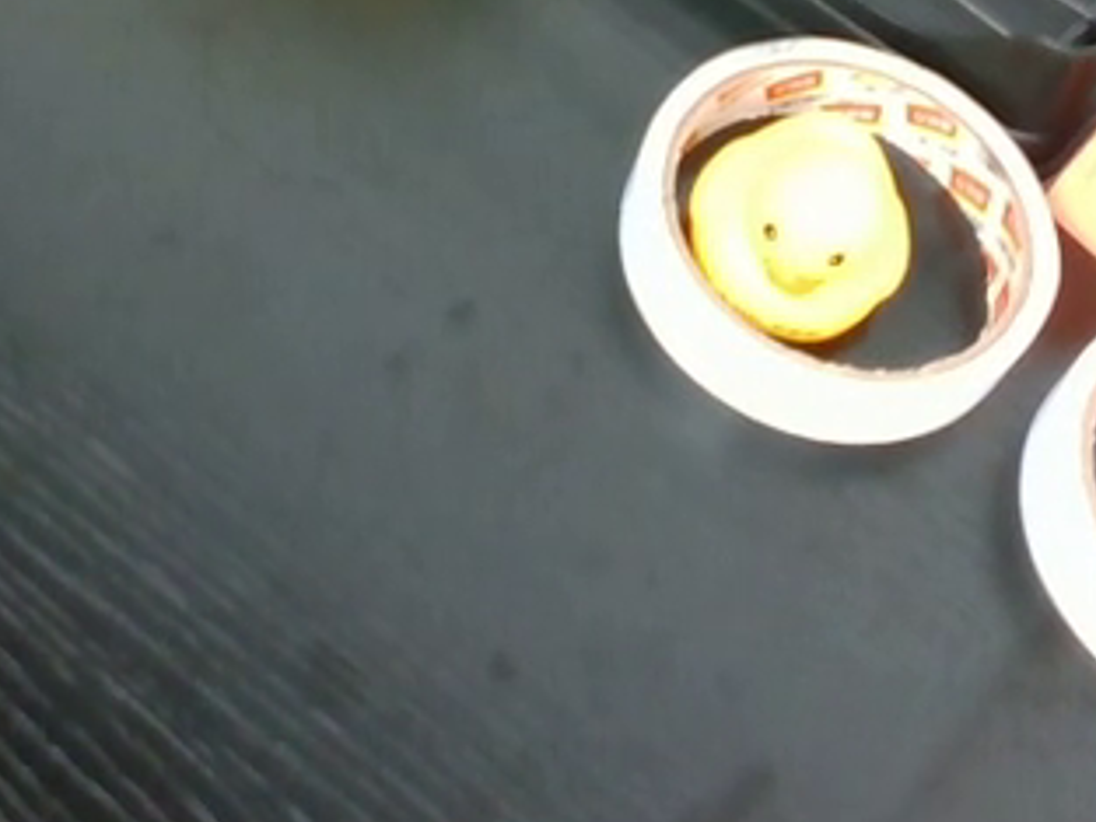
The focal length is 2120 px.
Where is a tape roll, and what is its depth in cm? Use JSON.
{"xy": [807, 397], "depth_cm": 43.6}
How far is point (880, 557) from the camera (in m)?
0.432
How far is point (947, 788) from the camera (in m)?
0.408
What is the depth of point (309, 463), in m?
0.418
